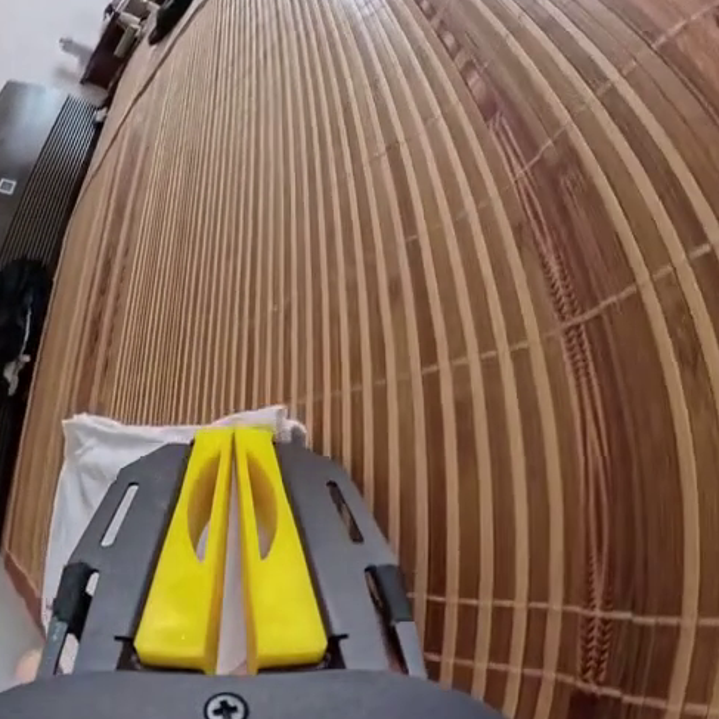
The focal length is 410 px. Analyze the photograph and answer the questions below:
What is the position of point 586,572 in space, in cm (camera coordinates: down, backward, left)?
(6.1, -11.2, -7.4)

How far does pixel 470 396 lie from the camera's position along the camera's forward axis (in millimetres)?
158

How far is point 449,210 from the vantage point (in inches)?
7.23

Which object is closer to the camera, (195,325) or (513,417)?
(513,417)

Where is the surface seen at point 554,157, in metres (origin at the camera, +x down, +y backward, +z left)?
(-0.074, -0.143, -0.077)

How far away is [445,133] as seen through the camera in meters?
0.192

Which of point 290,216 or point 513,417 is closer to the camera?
point 513,417

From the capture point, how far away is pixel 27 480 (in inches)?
29.36

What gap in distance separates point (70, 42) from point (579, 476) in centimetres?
332.0

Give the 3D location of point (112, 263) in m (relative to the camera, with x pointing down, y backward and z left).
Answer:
(-0.166, -0.587, 0.394)

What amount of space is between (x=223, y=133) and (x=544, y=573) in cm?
46.0

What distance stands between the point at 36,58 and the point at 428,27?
311.7 centimetres

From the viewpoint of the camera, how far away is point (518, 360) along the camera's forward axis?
14.7cm

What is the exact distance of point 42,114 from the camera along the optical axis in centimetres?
167.3

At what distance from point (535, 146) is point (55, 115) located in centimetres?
272.0

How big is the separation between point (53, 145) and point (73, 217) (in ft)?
3.407

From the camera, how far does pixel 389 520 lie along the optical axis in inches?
6.51

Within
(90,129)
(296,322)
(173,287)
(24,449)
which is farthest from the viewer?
(90,129)

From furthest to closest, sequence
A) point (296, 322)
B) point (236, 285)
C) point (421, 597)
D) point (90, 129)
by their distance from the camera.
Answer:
point (90, 129)
point (236, 285)
point (296, 322)
point (421, 597)

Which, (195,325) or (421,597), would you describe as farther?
(195,325)

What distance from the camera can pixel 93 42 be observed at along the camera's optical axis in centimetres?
205.4

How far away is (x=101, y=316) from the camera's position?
0.560m

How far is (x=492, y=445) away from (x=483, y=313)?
4.9 cm
